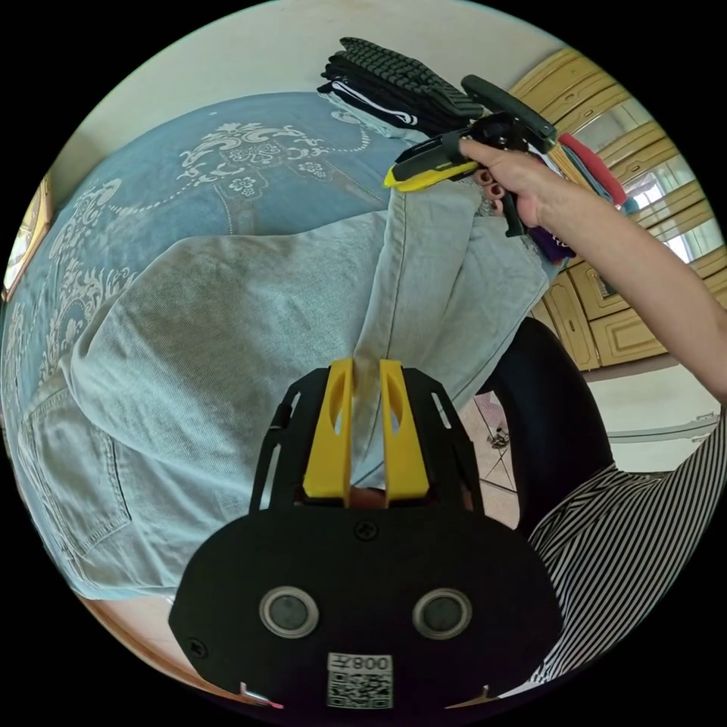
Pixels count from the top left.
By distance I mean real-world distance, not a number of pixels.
Quick check: how far is the spot at (x=280, y=286) from the spot at (x=326, y=337)? A rough figure will do. Spell it out.
three inches

Quick check: how far is the spot at (x=398, y=231) from the spot at (x=277, y=316)? A rough figure will do. Spell it out.
eight inches

Quick check: how far is the spot at (x=336, y=328) from the spot at (x=246, y=339)? A rough figure will do. Spell it out.
three inches

Can you tell me which is farther away, the spot at (x=398, y=231) or the spot at (x=246, y=339)?
the spot at (x=398, y=231)

The spot at (x=336, y=328) closer than 4.6 inches to the lens?
no

Along the viewing direction, how far away is the spot at (x=326, y=337)? A rough figure will do. Spell it out.
eight inches

